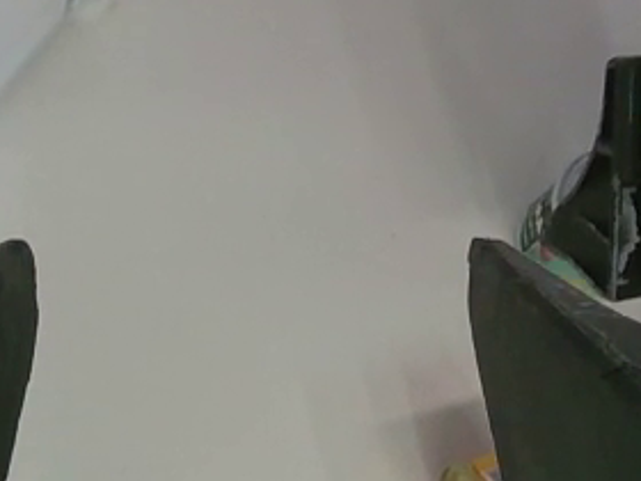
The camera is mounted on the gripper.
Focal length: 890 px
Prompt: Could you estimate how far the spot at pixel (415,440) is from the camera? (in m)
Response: Its depth is about 0.464m.

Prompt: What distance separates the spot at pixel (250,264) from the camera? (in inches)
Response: Its depth is about 18.7in.

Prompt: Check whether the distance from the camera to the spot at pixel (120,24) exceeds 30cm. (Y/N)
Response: Y

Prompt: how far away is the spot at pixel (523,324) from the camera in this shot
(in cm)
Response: Around 12.2cm.

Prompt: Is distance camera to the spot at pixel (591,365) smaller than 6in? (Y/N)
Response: Y

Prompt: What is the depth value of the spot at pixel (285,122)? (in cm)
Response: Maybe 50.7cm.

